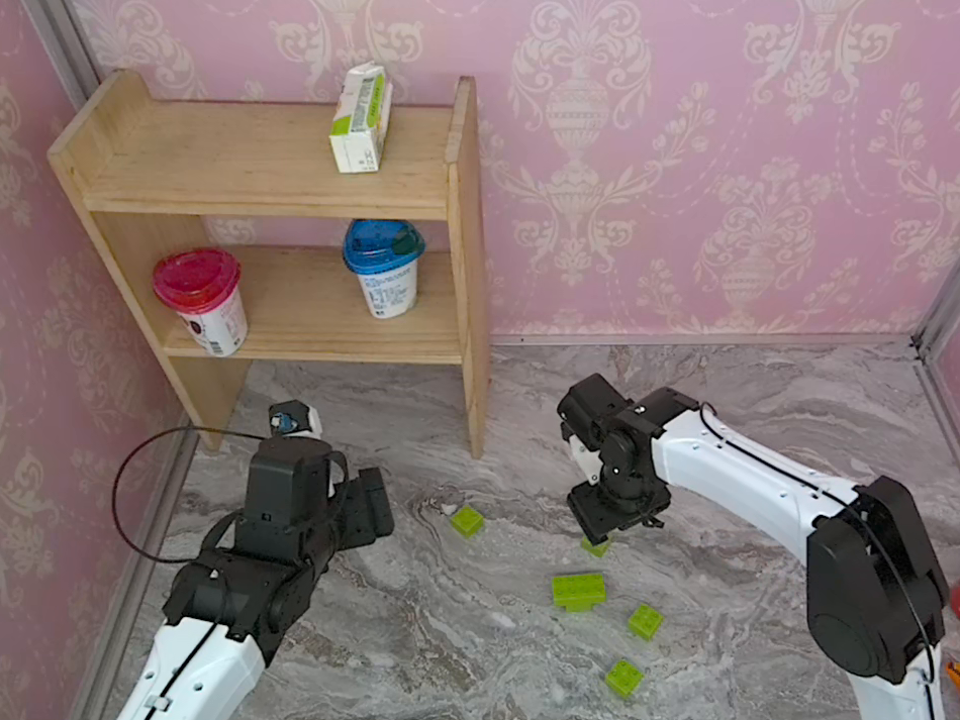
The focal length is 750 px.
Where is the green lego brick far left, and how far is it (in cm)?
(468, 521), 99.8 cm
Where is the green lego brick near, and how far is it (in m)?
(625, 678), 0.868 m
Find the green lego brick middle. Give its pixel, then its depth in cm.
(646, 621), 90.5 cm
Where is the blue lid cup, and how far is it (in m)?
(385, 266), 0.881 m
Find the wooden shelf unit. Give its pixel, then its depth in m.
(224, 262), 0.865 m
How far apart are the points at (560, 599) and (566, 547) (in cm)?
9.2
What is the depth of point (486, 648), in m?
0.904
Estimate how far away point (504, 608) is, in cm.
93.7
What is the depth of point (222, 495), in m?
1.044
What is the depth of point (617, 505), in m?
0.825
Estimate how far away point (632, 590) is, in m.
0.955
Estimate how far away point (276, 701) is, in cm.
86.9
